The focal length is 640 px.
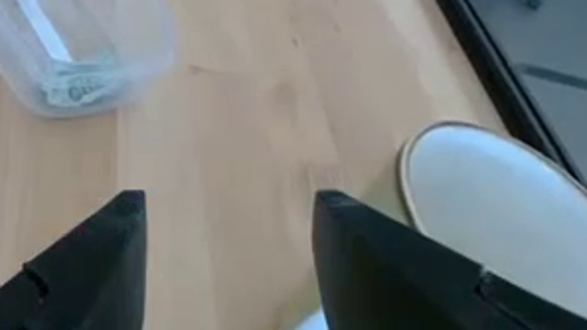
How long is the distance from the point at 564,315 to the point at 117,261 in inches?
1.88

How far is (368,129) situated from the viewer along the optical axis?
1.441ft

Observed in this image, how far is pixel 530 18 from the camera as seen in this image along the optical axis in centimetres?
289.2

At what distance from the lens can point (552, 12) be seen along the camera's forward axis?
3018 mm

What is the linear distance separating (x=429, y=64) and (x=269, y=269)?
0.27m

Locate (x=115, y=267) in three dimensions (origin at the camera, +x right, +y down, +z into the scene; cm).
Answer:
(-2.1, 1.2, 7.5)

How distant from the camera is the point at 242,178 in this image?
357 millimetres

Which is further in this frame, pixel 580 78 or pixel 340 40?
pixel 580 78

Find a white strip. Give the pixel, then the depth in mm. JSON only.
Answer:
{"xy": [42, 18], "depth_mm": 360}

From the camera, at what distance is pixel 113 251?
0.256ft

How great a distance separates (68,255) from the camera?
0.08m

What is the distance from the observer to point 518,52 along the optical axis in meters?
2.63

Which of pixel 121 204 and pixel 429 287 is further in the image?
pixel 121 204

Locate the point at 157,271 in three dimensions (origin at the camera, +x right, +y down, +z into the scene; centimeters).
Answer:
(-6.4, 4.9, 29.5)

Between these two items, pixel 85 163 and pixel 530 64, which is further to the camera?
pixel 530 64

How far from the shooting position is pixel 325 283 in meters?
0.10

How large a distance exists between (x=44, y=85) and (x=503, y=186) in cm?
20.1

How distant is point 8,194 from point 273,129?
169 mm
